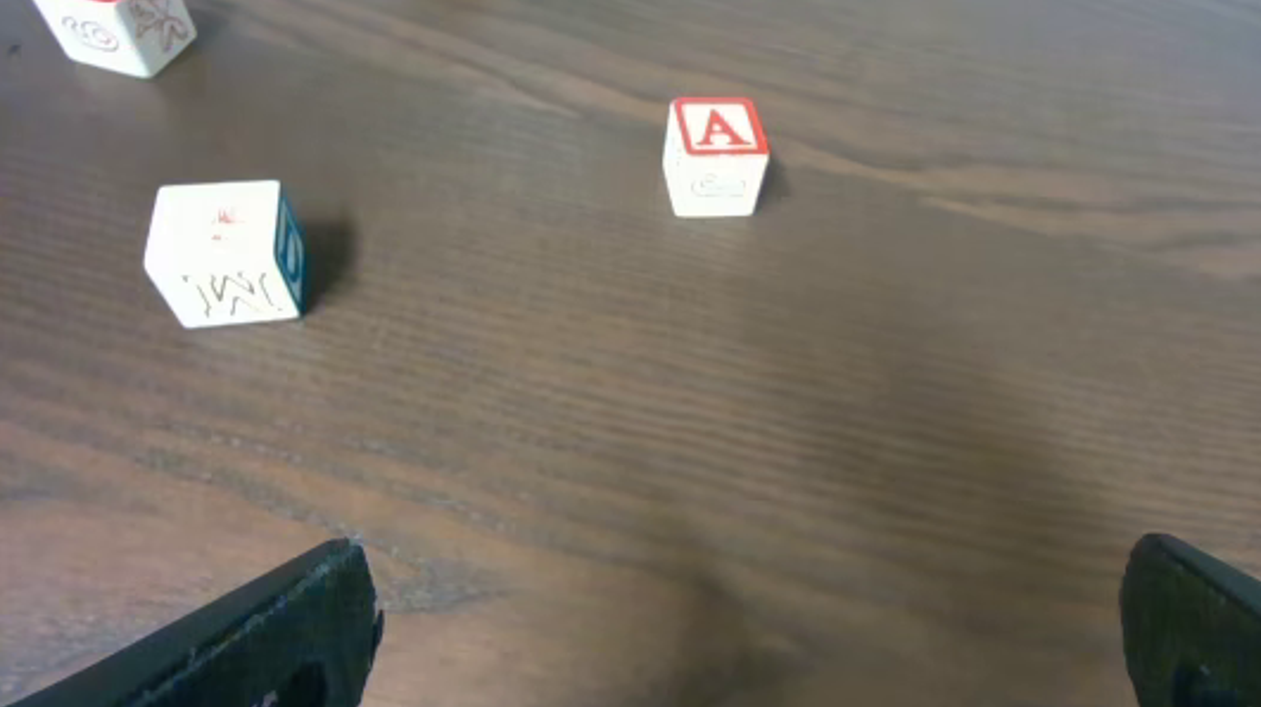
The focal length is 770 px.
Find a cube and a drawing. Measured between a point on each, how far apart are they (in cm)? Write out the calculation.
Cube: at (713, 138), depth ≈ 25.9 cm
Drawing: at (150, 3), depth ≈ 26.1 cm
Offset across the image ≈ 19.9 cm
Depth offset = 26.1 - 25.9 = 0.2 cm
Total distance = sqrt(offset across the image^2 + depth offset^2) = sqrt(19.9^2 + 0.2^2) = 19.9 cm
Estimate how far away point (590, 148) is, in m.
0.290
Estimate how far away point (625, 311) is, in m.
0.249
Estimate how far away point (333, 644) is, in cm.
8.9
